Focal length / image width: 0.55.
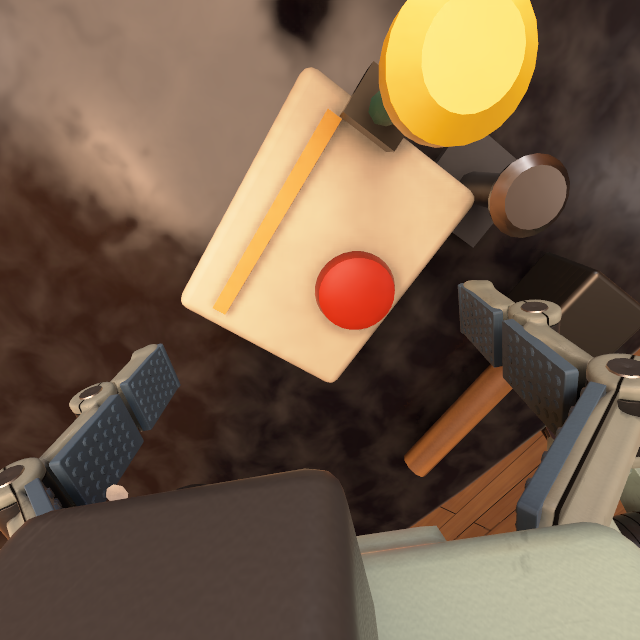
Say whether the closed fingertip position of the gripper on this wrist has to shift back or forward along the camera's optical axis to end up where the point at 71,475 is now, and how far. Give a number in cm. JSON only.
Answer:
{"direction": "back", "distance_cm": 6.3}

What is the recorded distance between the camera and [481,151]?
280 millimetres

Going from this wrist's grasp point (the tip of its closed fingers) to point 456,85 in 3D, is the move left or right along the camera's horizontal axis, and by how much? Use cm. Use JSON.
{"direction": "right", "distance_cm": 4.2}

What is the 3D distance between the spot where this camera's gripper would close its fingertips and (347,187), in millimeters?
116

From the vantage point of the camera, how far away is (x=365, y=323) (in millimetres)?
262

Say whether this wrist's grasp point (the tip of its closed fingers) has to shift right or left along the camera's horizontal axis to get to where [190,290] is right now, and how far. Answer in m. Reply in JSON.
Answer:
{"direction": "left", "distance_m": 0.089}

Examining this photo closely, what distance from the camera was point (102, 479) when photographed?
0.396 feet

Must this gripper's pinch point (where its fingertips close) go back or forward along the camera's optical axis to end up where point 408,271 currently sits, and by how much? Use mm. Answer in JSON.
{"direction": "forward", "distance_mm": 90}

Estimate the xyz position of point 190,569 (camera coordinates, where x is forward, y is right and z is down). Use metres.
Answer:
(0.026, -0.009, 0.018)

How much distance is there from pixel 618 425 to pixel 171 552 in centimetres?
9.7

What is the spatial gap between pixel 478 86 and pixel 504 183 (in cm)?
12.7

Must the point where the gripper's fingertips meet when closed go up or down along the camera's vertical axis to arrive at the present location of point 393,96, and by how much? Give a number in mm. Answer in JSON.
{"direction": "up", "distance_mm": 73}

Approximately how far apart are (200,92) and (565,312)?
0.316 metres

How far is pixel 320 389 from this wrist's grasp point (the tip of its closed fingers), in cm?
20.9

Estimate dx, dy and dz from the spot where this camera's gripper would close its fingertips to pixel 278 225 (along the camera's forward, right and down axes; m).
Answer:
(0.072, -0.024, -0.072)

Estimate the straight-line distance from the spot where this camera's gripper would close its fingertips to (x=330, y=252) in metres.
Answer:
0.099

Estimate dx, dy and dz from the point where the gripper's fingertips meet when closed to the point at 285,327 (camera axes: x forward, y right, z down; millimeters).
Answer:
(103, -22, -2)

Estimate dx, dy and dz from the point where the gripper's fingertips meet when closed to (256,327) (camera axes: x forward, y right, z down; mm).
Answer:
(102, -44, -2)

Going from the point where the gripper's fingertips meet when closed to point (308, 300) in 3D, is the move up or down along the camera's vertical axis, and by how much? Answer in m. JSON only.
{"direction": "up", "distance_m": 0.022}

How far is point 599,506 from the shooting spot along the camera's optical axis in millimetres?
69
